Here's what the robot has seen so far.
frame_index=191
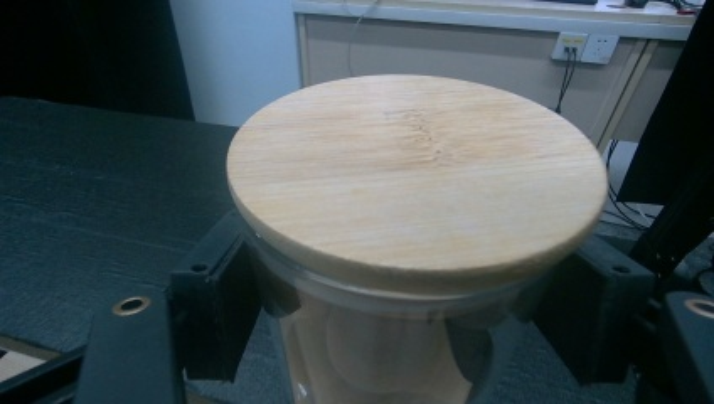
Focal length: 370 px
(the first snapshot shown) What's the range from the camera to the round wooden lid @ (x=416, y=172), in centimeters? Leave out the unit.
6.9
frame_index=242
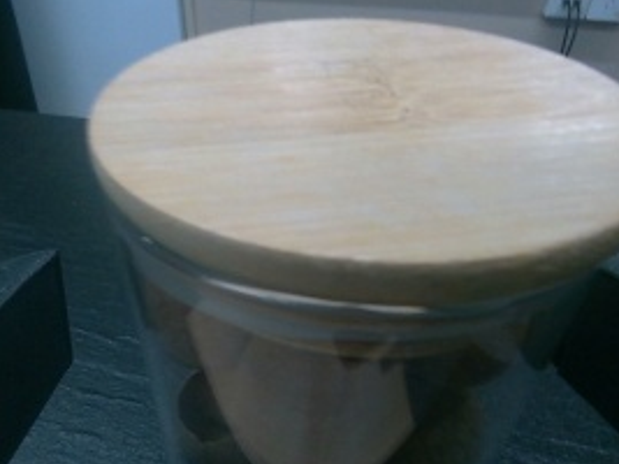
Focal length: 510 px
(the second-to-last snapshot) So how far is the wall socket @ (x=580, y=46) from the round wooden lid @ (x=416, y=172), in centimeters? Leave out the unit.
145.5
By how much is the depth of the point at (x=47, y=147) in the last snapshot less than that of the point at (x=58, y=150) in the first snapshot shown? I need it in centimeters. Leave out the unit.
4.2
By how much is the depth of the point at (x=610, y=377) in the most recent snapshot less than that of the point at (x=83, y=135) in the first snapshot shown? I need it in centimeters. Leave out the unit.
23.4
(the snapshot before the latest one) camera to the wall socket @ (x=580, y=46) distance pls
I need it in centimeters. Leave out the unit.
121.3
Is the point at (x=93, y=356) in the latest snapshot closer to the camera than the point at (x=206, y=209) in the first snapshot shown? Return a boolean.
True
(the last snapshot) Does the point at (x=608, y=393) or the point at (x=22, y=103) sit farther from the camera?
point at (x=22, y=103)
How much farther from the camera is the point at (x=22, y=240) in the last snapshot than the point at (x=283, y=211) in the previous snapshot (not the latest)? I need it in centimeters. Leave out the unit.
13.5
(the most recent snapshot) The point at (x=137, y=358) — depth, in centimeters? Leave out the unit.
15.3
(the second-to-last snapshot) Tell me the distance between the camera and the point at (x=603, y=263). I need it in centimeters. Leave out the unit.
7.1
